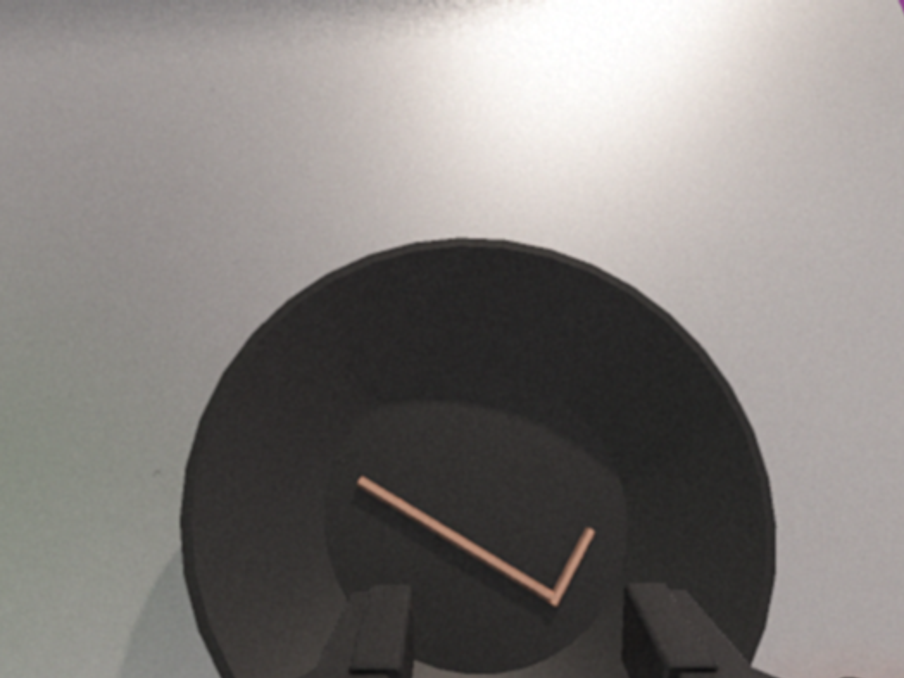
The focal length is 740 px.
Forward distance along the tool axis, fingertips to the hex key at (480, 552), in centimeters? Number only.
7.8
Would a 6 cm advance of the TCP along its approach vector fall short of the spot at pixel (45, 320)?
Yes
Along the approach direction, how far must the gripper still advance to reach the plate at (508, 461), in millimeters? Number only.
96
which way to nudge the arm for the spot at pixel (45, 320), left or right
left
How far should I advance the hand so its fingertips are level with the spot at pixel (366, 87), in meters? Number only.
0.166
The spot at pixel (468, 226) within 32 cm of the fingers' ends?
Yes
